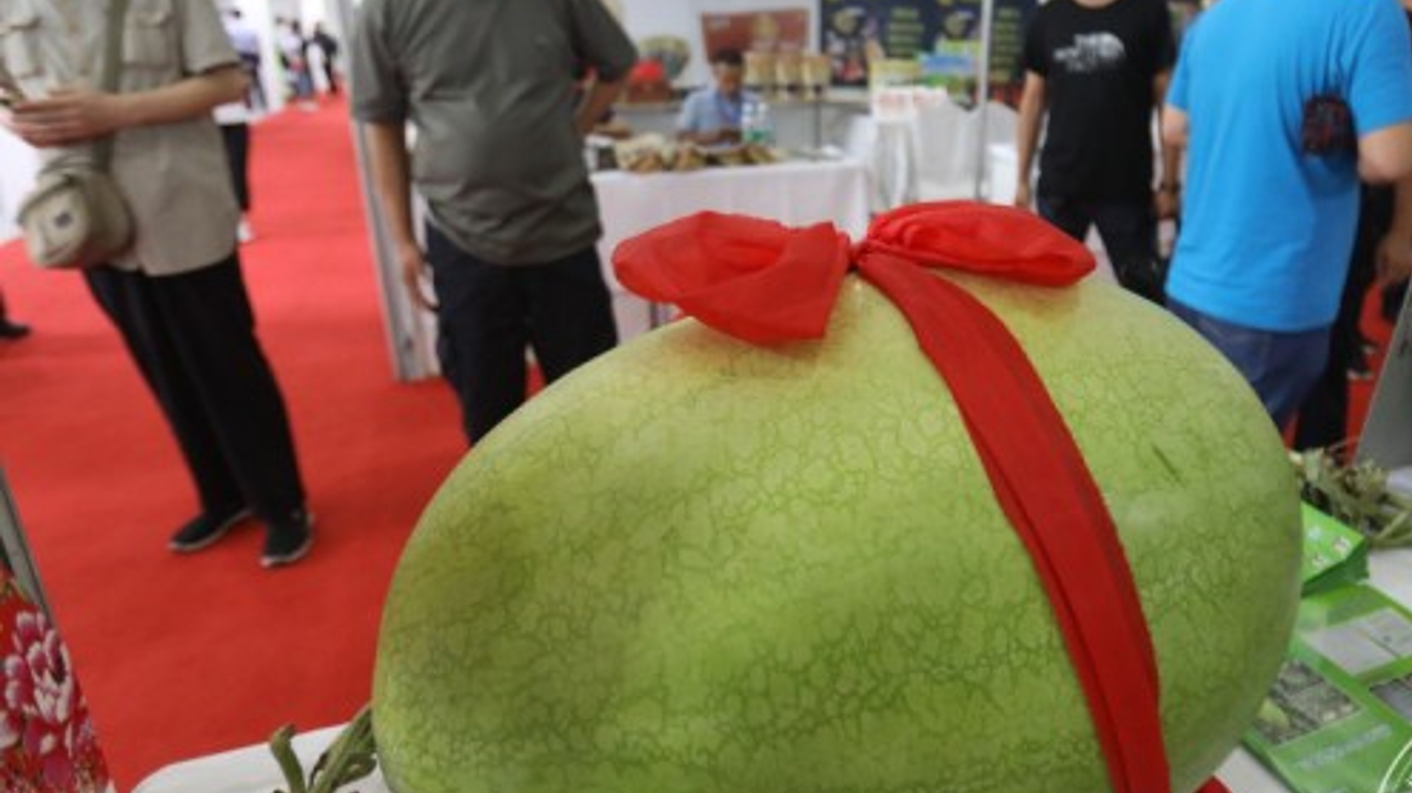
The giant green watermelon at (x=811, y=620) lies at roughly 73 centimeters from the camera.
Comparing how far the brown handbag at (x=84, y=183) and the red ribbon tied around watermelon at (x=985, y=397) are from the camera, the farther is the brown handbag.
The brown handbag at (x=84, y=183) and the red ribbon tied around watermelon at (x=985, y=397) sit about 211 centimeters from each other.
